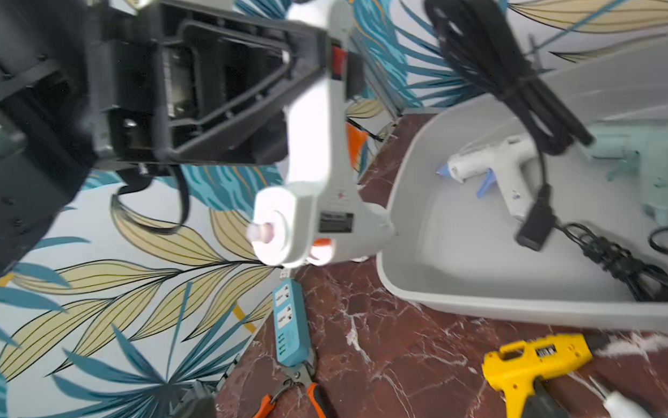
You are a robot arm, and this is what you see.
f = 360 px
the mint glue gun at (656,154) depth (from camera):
37.0 centimeters
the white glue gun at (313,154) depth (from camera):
15.6 centimeters
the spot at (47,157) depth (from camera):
22.5 centimeters
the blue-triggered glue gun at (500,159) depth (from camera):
52.6 centimeters
